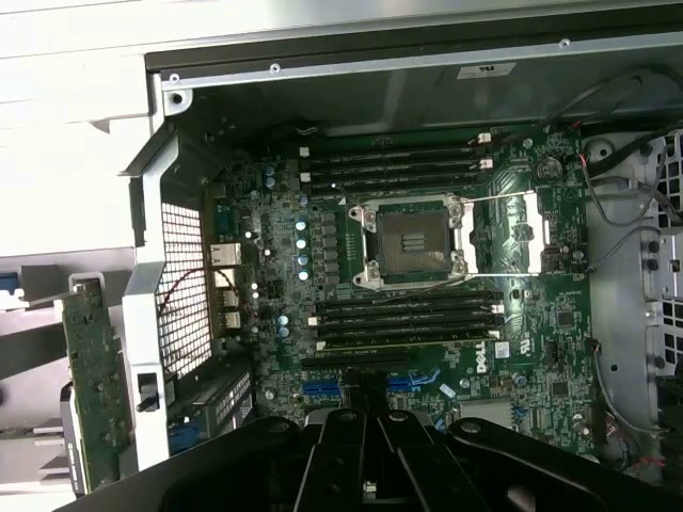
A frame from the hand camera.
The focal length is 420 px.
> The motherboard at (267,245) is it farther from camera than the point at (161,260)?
Yes
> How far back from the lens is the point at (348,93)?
Its depth is about 25.8 cm.
